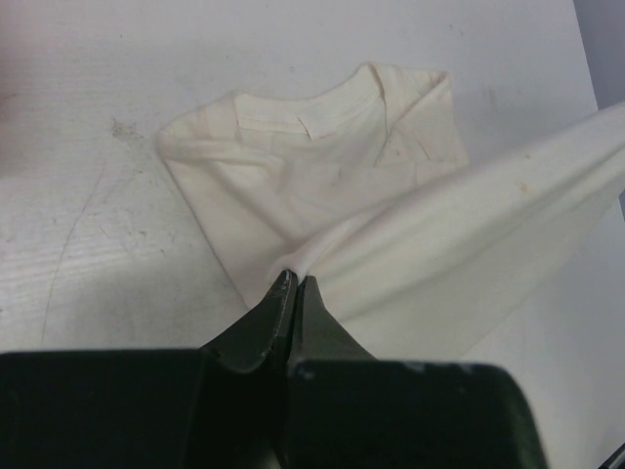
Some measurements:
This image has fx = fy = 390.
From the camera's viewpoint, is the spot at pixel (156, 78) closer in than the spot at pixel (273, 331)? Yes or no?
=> No
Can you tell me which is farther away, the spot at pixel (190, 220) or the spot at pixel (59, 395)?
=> spot at pixel (190, 220)
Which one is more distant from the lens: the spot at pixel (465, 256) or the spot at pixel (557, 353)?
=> spot at pixel (557, 353)
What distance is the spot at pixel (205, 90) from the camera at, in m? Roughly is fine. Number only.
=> 0.27
